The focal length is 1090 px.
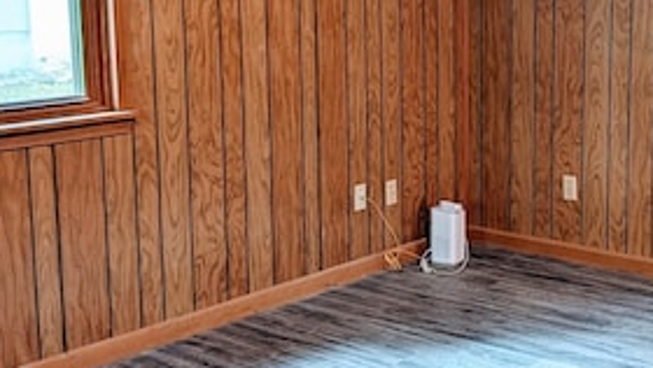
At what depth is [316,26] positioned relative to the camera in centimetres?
442

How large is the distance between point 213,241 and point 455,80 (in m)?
1.54

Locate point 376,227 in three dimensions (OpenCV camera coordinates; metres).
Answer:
(0.22, 0.19, 4.83)

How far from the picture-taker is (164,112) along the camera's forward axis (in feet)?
12.9

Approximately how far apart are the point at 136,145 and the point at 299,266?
3.15 ft

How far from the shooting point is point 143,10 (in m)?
3.81

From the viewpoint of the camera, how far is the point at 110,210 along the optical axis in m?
3.82

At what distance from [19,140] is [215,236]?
2.93ft

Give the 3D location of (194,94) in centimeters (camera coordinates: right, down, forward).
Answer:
(-46, -32, 402)

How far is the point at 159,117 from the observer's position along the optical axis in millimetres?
3922

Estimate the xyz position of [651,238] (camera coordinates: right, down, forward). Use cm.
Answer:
(141, 24, 462)

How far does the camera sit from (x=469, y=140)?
5191 millimetres

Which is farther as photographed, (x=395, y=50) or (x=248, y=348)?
(x=395, y=50)

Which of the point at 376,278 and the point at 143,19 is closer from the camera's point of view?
the point at 143,19

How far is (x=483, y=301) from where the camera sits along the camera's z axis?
14.3 ft

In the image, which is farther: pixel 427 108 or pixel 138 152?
pixel 427 108

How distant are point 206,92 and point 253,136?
11.3 inches

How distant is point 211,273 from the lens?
164 inches

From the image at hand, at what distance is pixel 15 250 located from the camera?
141 inches

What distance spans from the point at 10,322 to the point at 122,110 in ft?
2.50

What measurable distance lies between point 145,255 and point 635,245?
2.10 metres
